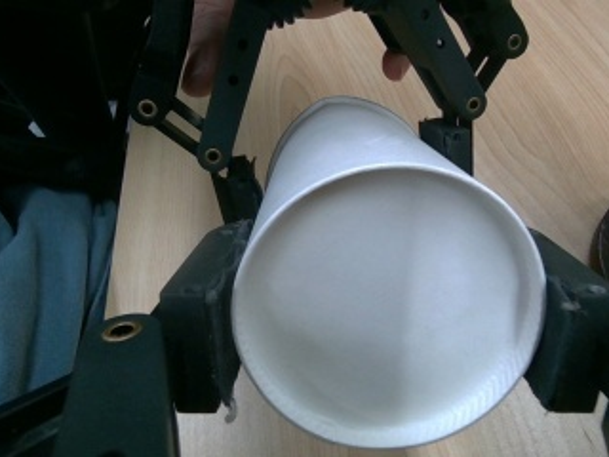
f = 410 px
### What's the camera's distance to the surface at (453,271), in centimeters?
7.2

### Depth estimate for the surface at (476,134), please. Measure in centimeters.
24.3

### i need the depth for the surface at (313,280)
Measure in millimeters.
73

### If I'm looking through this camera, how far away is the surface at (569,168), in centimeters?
21.5

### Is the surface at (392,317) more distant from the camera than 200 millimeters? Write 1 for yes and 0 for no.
0

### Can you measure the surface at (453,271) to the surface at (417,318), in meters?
0.011

